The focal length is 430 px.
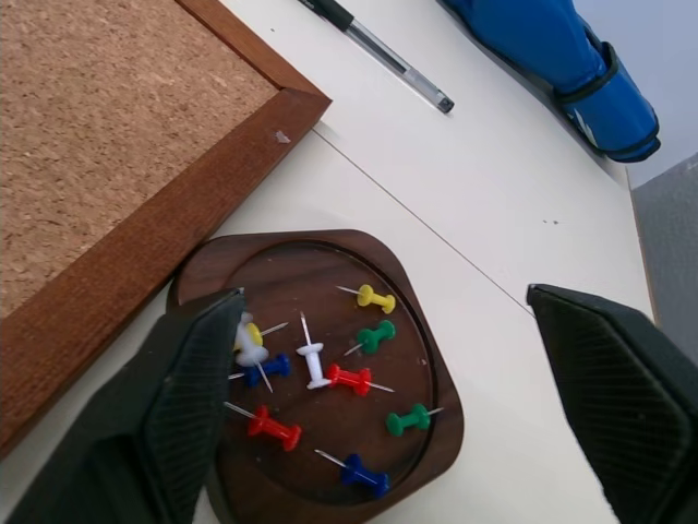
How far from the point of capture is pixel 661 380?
6.1 centimetres

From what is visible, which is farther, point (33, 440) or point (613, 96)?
point (613, 96)

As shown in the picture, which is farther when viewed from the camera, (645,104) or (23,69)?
(645,104)

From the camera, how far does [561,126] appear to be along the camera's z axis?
1.337 ft

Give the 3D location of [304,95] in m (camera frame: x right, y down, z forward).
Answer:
(-0.017, -0.072, 0.185)

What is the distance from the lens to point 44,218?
104 mm

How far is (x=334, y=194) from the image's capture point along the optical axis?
0.619 feet

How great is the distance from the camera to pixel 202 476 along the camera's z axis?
74mm

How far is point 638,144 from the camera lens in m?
0.400

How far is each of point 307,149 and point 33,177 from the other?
4.17 inches

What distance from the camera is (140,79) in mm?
141

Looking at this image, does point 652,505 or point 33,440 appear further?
point 33,440

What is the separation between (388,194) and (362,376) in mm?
102

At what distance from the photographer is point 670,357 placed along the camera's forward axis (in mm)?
65

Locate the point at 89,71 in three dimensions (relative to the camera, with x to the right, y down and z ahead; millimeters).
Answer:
(-79, -59, 131)

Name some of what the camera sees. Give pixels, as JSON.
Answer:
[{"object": "dark brown tray", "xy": [316, 278]}]

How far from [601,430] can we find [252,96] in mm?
156

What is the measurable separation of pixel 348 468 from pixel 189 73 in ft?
0.477
